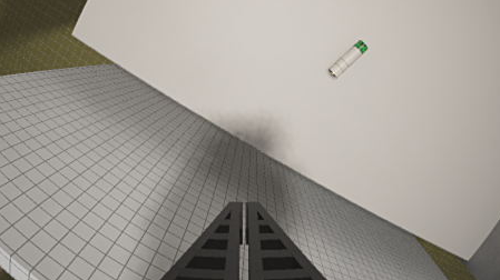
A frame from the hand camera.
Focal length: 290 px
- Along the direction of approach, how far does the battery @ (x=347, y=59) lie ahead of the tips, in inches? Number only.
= 8.3
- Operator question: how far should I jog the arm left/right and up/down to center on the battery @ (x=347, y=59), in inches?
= right 4.4 and up 1.9
